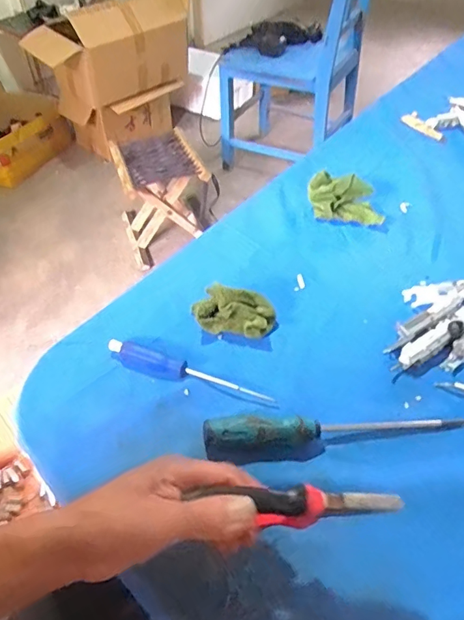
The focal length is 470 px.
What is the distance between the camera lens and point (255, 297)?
538mm

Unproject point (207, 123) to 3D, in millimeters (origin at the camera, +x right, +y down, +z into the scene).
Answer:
(-108, -817, 2061)

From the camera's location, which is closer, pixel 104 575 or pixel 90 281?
pixel 104 575

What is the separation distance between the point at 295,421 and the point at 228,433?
0.209 ft

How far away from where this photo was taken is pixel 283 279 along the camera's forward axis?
1.998ft

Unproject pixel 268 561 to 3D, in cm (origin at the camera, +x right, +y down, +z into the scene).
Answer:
(2.9, 20.0, 37.9)

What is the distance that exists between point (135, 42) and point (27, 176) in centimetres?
74.0

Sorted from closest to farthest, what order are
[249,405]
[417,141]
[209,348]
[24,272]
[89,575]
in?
[89,575] < [249,405] < [209,348] < [417,141] < [24,272]

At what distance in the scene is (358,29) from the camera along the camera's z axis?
1.703 meters

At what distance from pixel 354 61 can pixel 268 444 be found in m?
1.733

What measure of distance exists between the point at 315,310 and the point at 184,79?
183.9 cm

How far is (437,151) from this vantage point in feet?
2.691

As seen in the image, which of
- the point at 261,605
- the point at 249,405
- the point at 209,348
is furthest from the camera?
the point at 209,348

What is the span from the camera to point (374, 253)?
0.644 meters

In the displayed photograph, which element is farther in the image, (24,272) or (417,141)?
(24,272)

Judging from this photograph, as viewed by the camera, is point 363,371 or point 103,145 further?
point 103,145

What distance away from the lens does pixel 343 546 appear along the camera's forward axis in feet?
1.290

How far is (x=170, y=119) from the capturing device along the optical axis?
2.252 metres

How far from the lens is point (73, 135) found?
2.069 metres

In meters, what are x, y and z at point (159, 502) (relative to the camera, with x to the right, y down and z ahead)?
(-0.048, 0.126, 0.308)

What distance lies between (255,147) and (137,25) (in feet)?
2.142

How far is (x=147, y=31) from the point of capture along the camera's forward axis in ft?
5.786

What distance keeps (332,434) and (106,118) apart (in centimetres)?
183.6
